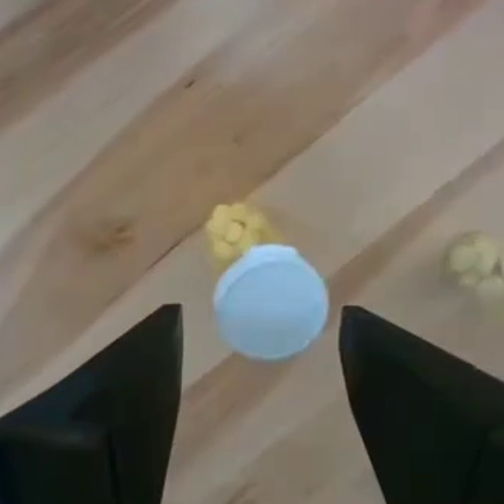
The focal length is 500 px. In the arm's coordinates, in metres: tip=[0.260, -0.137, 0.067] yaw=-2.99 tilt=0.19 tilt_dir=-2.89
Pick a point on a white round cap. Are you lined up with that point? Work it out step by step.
White round cap: at (271, 303)
Going straight down, the gripper lands at: (260, 320)
Error right in the image ~ 0.003 m
Error up in the image ~ 0.004 m
Image right, in the arm's axes = (cos(yaw), sin(yaw)) = (cos(-2.99), sin(-2.99)) = (-0.989, -0.151)
Image up, in the arm's axes = (-sin(yaw), cos(yaw)) = (0.151, -0.989)
Move = error right * image right + error up * image up = 0.003 * (-0.989, -0.151) + 0.004 * (0.151, -0.989) = (-0.002, -0.004) m
Goal = tip + move = (0.260, -0.137) + (-0.002, -0.004) = (0.258, -0.141) m
Distance to move = sqrt((-0.002)**2 + (-0.004)**2) = 0.004 m
Lined up (within 0.02 m)? 0.004 < 0.02, so yes
